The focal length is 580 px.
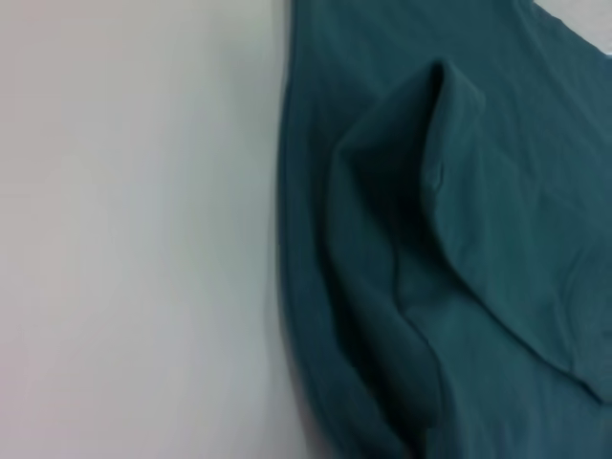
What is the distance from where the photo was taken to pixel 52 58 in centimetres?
19.8

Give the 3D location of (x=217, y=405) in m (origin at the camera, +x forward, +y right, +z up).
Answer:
(0.184, -0.026, -0.054)

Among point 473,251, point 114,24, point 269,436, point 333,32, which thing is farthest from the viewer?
point 333,32

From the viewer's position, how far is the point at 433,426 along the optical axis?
0.705 ft

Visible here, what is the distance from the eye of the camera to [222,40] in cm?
25.1

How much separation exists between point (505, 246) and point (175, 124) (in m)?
0.17

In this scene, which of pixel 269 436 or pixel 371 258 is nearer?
pixel 269 436

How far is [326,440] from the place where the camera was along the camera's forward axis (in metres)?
0.20

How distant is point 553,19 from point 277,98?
1.106 ft

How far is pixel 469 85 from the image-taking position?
0.737 feet

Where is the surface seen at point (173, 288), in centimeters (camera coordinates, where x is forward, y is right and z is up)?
(19.1, -4.1, -1.8)

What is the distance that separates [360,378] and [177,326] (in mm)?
71

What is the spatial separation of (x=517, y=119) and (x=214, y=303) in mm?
268

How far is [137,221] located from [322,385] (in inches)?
3.36

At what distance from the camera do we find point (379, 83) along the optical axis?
0.990 feet

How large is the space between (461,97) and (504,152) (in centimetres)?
14.9

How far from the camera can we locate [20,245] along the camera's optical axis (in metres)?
0.17

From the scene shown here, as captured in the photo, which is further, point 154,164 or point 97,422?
point 154,164

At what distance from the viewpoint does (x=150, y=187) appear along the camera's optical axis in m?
0.20

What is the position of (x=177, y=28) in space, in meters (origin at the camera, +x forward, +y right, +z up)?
(0.238, -0.050, 0.083)

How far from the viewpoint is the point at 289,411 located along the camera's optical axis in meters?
0.20

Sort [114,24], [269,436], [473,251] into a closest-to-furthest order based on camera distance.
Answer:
1. [269,436]
2. [114,24]
3. [473,251]

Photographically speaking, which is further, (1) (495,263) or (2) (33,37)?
(1) (495,263)
